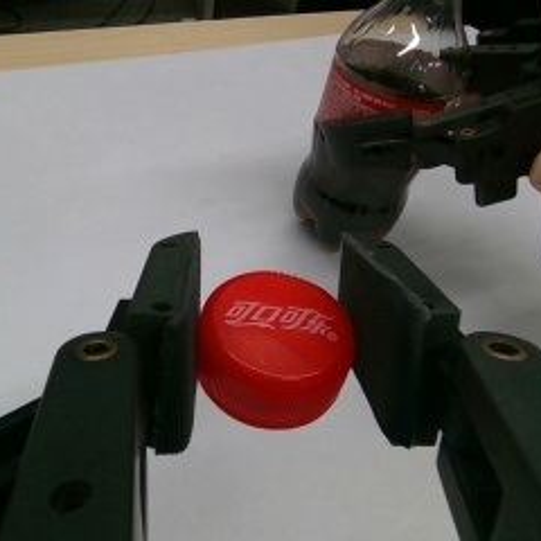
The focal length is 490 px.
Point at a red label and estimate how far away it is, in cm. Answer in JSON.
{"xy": [346, 98], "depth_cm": 23.2}
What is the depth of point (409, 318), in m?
0.080
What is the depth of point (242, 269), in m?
0.278
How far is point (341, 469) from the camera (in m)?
0.215
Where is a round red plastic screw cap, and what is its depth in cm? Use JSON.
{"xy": [276, 346], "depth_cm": 9.2}
